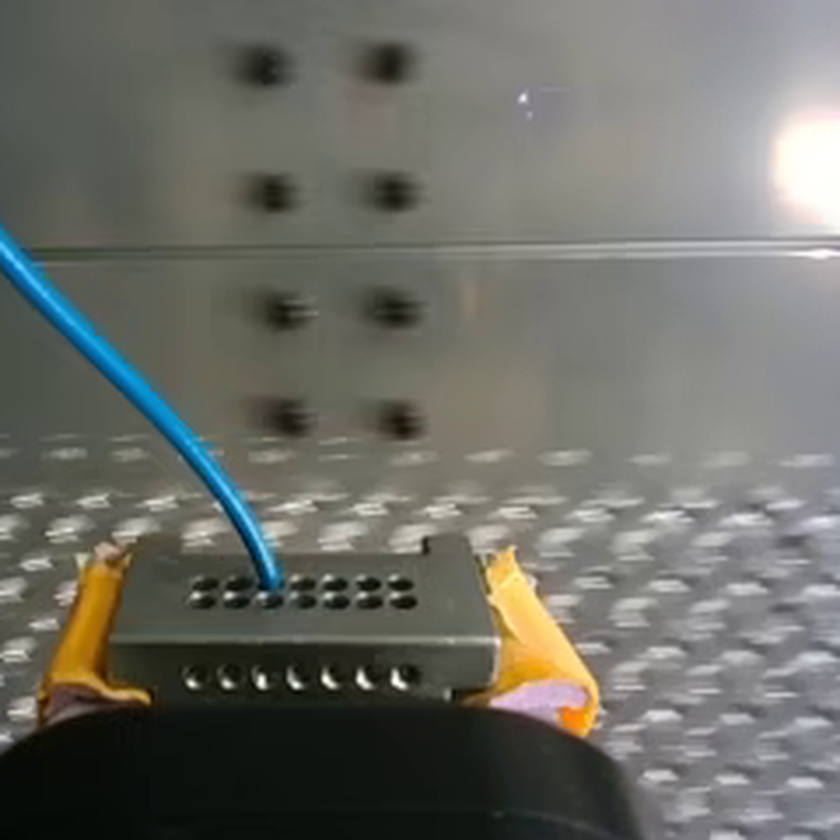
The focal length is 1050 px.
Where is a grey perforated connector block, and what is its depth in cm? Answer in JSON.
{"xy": [372, 628], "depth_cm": 11.1}
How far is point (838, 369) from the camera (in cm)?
26.7
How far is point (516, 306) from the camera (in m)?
0.272
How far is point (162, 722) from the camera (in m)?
0.085
